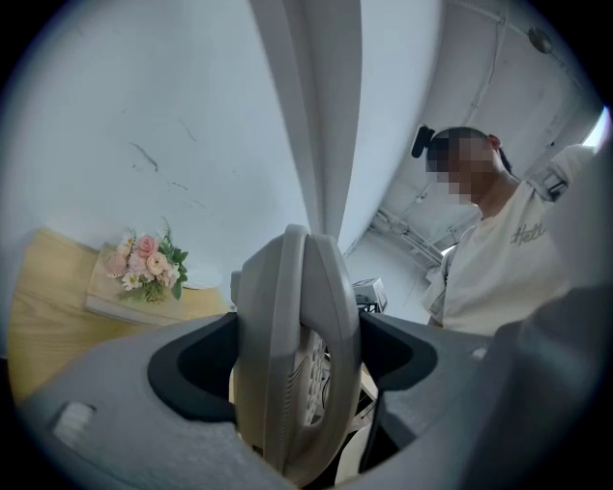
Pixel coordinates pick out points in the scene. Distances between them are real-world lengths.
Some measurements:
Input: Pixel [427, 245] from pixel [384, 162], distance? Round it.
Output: 239 centimeters.
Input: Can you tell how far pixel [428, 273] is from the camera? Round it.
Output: 262 centimeters.
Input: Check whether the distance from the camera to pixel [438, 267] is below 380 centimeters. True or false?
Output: True.
